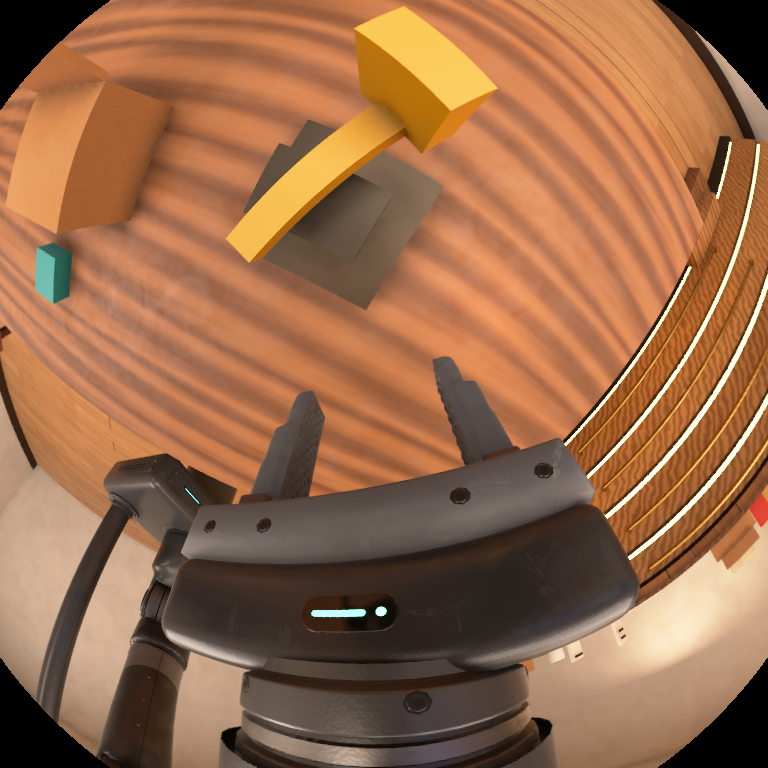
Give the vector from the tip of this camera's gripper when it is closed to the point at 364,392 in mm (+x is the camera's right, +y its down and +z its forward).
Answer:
(-17, 6, 166)

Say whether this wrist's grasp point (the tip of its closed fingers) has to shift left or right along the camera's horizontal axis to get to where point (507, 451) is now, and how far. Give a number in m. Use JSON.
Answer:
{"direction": "right", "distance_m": 0.042}

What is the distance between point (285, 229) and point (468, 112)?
0.086m

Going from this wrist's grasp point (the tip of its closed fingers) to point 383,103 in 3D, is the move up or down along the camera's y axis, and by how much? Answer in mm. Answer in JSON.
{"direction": "up", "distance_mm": 110}

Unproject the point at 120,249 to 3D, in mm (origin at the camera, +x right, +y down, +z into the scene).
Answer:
(-317, -162, 209)

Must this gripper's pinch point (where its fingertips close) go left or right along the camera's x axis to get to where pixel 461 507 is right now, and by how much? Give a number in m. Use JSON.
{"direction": "right", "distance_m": 0.021}

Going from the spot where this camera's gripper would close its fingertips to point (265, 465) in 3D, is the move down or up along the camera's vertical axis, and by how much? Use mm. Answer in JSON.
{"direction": "down", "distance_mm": 30}

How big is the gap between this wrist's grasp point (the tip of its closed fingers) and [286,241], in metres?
0.158

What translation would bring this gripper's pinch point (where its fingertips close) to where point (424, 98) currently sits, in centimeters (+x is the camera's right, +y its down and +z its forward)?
(1.6, -8.4, -10.4)

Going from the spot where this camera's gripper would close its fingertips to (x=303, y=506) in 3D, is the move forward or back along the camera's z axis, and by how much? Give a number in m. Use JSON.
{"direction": "back", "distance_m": 0.087}

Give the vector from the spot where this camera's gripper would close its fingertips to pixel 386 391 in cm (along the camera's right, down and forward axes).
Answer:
(0.7, 0.5, 16.6)

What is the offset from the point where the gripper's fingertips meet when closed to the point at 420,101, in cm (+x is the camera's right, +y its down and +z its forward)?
(1.5, -8.6, -10.1)

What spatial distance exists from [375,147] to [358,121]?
14mm

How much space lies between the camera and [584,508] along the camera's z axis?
0.146 ft

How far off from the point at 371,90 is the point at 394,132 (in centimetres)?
2.1

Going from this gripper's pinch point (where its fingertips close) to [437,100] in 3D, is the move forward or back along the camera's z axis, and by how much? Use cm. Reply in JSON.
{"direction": "back", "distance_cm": 10.7}

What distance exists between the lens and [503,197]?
0.704 ft

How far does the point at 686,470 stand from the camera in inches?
23.21

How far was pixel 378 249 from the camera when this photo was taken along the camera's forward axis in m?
0.220

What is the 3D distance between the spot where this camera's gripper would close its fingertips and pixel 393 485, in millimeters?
91
